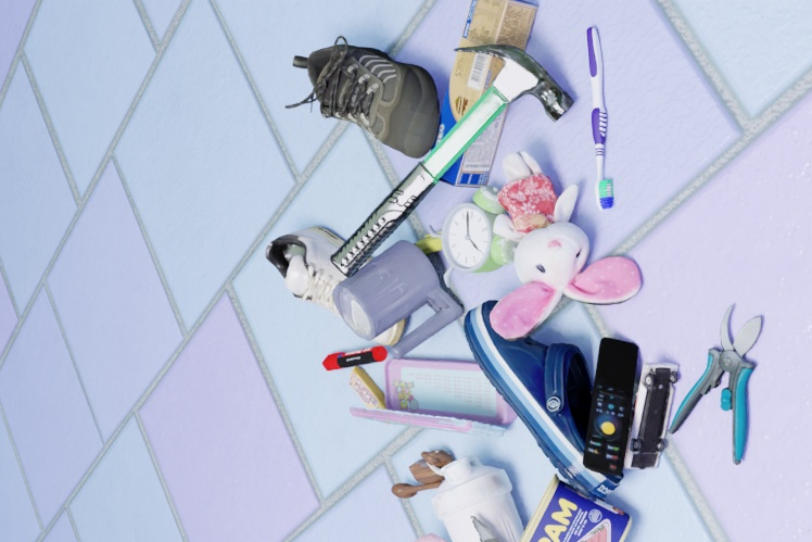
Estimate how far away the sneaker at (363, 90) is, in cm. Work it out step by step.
Edges: (292, 62), (440, 122)
Actual span across the view ≈ 18.6 cm
Span in the image = √((440 − 292)² + (122 − 62)²) = 160 px
Focal length ≈ 1000 px
Depth = focal length × actual span / span in the image = 1000 × 18.6 / 160 = 116.2 cm
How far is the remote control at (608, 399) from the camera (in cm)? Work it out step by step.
Edges: (622, 339), (602, 474)
Actual span across the view ≈ 13.6 cm
Span in the image = √((622 − 602)² + (474 − 339)²) = 136 px
Depth = focal length × actual span / span in the image = 1000 × 13.6 / 136 = 100.0 cm
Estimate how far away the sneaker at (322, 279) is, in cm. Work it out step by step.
Edges: (298, 230), (388, 345)
Actual span across the view ≈ 19.0 cm
Span in the image = √((388 − 298)² + (345 − 230)²) = 146 px
Depth = focal length × actual span / span in the image = 1000 × 19.0 / 146 = 130.1 cm
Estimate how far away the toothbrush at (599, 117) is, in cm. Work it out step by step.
Edges: (593, 25), (606, 209)
Actual span across the view ≈ 18.9 cm
Span in the image = √((606 − 593)² + (209 − 25)²) = 184 px
Depth = focal length × actual span / span in the image = 1000 × 18.9 / 184 = 102.7 cm
